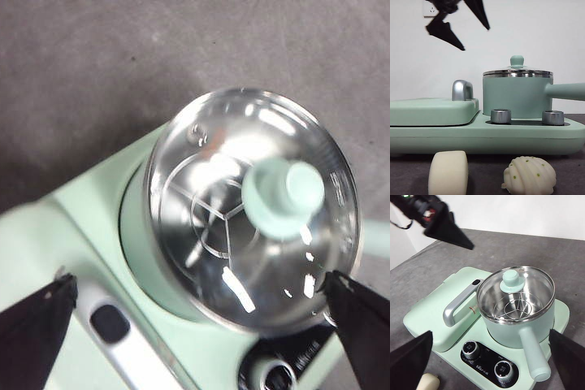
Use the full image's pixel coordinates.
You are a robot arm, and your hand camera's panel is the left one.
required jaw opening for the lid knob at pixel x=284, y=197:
4.6 cm.
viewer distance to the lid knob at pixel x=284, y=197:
20.3 cm.
